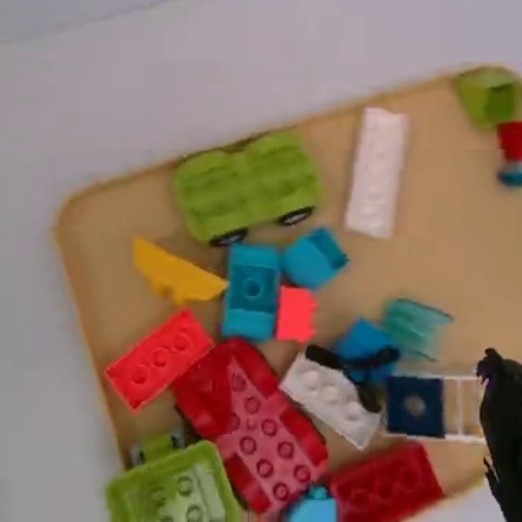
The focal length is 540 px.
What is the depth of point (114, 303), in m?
0.351
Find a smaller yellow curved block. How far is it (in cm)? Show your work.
Pixel: (180, 281)
Edge pixels: (133, 257), (213, 298)
Apparent size = √((213 − 133)² + (298 − 257)²) = 90 px
Actual size ≈ 5.5 cm
Depth = focal length × actual size ÷ apparent size = 540 × 5.5 ÷ 90 = 33.0 cm
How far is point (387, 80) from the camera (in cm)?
42.7
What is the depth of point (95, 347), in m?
0.340
